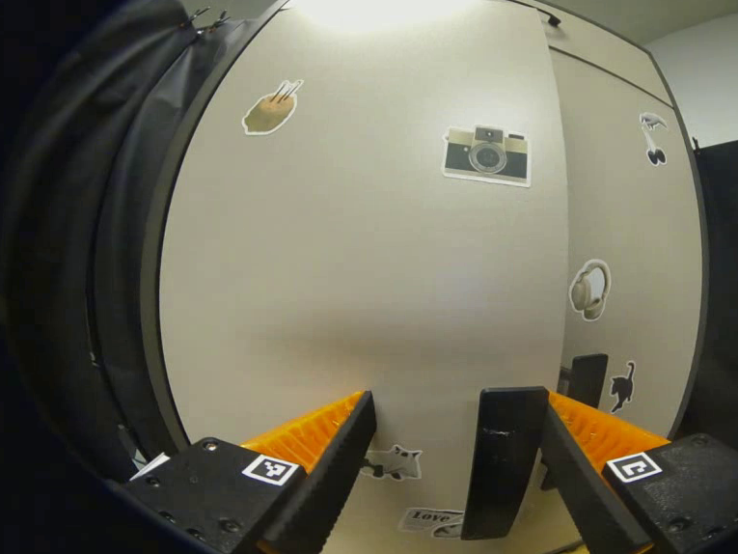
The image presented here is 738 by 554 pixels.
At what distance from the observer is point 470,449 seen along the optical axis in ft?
0.44

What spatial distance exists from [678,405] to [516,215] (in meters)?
0.33

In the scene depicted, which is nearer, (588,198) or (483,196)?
(483,196)

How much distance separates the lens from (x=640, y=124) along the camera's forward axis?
186mm

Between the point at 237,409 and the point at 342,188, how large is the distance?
148 millimetres

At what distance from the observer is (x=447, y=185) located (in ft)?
0.46

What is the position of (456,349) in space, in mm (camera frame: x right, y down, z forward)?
(40, 40, 137)

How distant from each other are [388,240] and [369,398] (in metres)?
0.09

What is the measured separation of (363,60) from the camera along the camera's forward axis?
15.2 centimetres

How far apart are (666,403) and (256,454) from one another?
36.6cm

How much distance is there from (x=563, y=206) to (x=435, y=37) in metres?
0.16

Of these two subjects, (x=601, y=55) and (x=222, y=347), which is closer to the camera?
(x=222, y=347)

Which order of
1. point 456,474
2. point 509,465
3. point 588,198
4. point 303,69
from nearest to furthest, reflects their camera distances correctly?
point 509,465, point 456,474, point 303,69, point 588,198

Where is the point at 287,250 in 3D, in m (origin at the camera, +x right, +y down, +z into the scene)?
(-0.041, -0.014, 0.149)

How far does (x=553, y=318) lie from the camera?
0.433ft

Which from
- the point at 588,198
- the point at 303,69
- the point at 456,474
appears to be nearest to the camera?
the point at 456,474

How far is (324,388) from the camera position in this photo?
0.14 meters

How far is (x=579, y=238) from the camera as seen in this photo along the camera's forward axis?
18.7cm

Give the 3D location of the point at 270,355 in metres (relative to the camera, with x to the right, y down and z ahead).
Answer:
(-0.052, 0.045, 0.148)

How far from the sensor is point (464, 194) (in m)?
0.14

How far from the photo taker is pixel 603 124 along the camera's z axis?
0.19m

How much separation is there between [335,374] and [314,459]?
59mm
